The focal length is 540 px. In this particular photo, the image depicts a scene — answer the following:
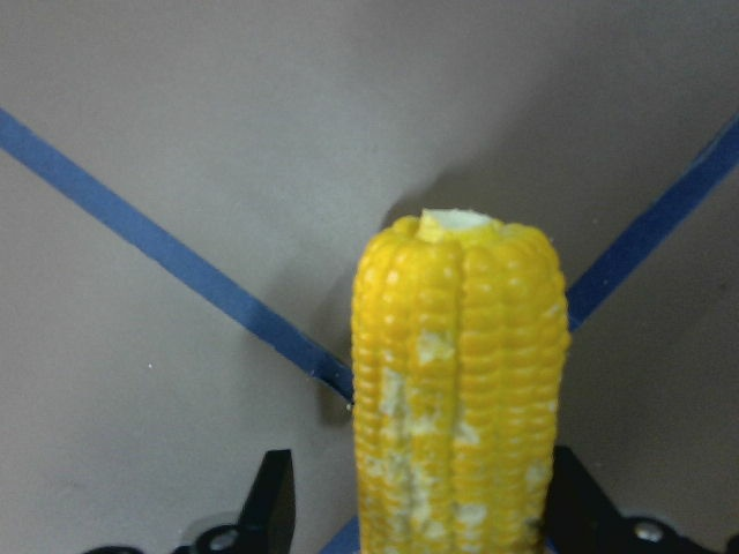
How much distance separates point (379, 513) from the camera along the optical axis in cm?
12.5

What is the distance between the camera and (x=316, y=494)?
0.179 meters

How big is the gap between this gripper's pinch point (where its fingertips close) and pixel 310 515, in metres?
0.046

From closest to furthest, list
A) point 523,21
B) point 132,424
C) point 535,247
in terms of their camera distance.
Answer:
point 535,247 → point 523,21 → point 132,424

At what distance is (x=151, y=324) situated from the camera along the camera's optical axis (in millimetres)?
166

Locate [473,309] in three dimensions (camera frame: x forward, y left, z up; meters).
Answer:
(0.110, -0.021, -0.006)

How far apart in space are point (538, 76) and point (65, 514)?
0.685 ft

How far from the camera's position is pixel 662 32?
13.5cm

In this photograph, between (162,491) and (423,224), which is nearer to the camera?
(423,224)

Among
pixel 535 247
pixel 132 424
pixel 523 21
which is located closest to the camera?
pixel 535 247

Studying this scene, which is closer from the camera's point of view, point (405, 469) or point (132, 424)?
point (405, 469)

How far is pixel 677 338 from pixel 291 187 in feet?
0.394

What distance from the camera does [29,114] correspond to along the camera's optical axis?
0.150m

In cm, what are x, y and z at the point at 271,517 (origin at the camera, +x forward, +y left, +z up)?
(11.2, 2.1, -5.0)

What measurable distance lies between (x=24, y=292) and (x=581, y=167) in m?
0.169

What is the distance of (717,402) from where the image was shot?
0.161 metres

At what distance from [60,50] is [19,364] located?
9.8 cm

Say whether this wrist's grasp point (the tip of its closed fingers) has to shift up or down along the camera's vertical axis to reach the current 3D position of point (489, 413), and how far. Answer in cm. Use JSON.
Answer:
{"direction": "up", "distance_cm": 2.9}

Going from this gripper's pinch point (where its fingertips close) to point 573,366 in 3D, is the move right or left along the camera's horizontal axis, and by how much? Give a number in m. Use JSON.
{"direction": "right", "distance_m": 0.048}

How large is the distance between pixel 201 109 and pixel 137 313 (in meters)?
0.065

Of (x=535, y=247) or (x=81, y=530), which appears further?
(x=81, y=530)

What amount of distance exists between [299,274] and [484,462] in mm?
75

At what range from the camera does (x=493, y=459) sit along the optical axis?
0.385ft

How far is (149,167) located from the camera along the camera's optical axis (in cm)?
15.2

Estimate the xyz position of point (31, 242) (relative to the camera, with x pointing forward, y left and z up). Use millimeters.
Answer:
(160, 102, 11)

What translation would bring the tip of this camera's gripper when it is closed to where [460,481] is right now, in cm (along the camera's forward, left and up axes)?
(-4.1, -0.7, 1.2)

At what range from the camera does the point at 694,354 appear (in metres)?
0.157
